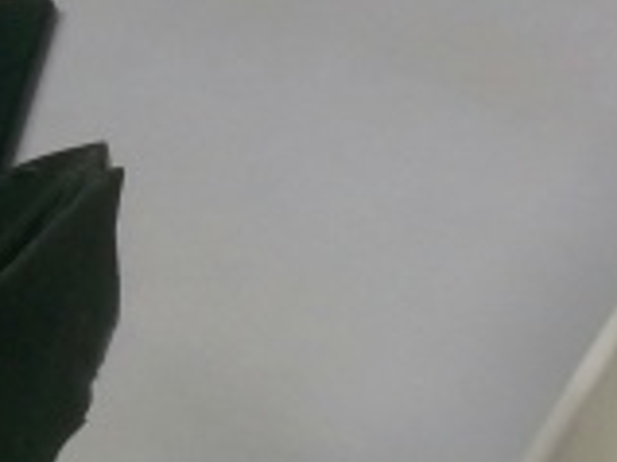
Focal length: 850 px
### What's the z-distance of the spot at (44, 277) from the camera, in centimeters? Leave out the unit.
7.9

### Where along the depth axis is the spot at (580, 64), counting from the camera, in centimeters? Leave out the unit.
33.6

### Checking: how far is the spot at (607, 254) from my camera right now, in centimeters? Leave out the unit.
26.1

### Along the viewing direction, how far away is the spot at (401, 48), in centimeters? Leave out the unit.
35.8

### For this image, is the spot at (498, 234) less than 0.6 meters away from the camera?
Yes

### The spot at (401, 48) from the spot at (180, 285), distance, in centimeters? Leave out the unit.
15.2

